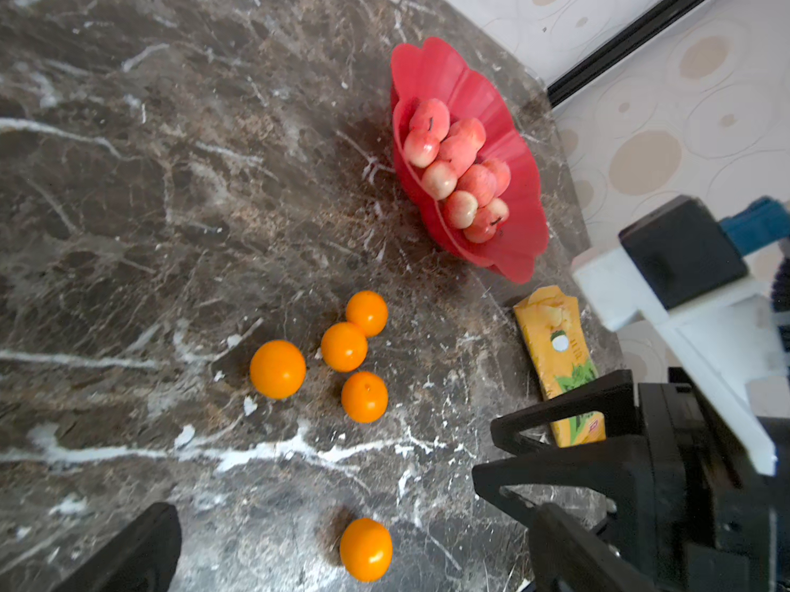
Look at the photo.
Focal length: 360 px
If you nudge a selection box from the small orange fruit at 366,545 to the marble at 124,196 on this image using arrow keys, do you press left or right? Left
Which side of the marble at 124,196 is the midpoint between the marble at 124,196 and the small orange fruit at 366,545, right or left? Right
